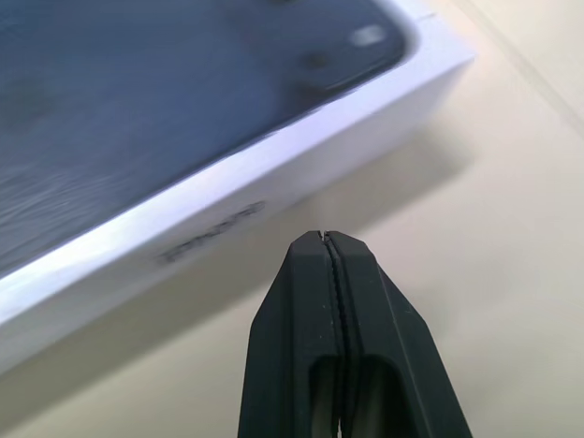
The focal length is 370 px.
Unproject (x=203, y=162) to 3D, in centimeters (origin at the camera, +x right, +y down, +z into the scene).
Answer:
(-2.2, -1.4, 9.0)

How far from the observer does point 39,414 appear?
0.099 meters

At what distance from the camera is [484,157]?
5.97 inches

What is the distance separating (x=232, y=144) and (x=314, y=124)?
0.85 inches

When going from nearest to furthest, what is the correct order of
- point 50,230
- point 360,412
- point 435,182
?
point 360,412
point 50,230
point 435,182

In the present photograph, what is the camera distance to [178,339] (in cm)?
10.4

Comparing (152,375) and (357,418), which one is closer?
(357,418)

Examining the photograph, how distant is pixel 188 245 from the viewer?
9.9 cm

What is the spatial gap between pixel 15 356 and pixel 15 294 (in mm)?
29

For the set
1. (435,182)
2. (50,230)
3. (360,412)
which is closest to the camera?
(360,412)

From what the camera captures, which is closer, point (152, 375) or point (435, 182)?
point (152, 375)

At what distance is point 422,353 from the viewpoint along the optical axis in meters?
0.060

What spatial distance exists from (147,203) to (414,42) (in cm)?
8.7

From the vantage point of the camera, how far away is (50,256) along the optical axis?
3.18 inches

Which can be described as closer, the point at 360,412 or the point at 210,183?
the point at 360,412

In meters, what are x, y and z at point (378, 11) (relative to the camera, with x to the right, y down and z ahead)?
(0.026, -0.061, 0.109)

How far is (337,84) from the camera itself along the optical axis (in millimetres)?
99

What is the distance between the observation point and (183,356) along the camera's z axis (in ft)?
0.337

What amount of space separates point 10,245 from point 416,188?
125 mm

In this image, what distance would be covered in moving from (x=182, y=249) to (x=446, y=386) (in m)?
0.070

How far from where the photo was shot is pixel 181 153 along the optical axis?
91 millimetres

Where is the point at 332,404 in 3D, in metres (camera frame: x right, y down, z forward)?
(0.007, 0.032, 0.062)

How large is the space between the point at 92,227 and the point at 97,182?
0.038ft
